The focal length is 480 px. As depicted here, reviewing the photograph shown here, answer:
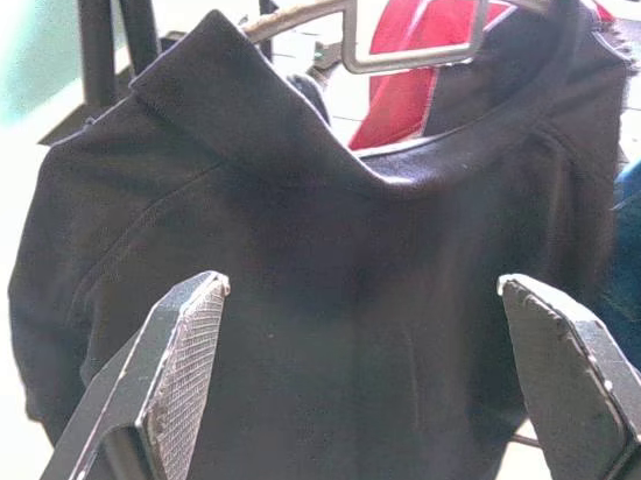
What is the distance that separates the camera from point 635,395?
70 millimetres

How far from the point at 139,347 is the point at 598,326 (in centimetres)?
8.1

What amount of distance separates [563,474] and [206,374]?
7.0cm

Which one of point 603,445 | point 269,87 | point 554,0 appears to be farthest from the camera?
point 554,0

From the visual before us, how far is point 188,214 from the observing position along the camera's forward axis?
17.9 cm

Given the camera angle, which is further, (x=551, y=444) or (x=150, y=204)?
(x=150, y=204)

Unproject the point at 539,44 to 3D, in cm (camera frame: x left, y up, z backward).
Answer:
(-11.2, 10.0, -23.6)

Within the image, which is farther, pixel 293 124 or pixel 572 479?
pixel 293 124

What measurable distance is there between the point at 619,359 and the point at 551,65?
203 millimetres

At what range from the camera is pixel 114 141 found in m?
0.168

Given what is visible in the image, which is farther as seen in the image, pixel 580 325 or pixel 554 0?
pixel 554 0

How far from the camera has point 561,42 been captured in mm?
231

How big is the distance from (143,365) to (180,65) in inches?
4.12

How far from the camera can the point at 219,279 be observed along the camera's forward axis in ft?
0.369

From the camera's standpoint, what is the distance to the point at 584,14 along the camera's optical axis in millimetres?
230

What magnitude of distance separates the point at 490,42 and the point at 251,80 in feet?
0.492

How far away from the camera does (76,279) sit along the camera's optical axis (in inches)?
7.27

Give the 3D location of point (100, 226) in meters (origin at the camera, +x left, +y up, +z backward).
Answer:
(0.080, 0.005, -0.176)

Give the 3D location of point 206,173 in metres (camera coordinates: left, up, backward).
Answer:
(0.042, 0.025, -0.176)

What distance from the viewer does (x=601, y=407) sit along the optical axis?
2.79 inches

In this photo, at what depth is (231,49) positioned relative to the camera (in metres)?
0.146

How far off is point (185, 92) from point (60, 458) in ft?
0.380

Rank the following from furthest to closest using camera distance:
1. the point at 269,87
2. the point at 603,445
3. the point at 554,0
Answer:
the point at 554,0 > the point at 269,87 > the point at 603,445
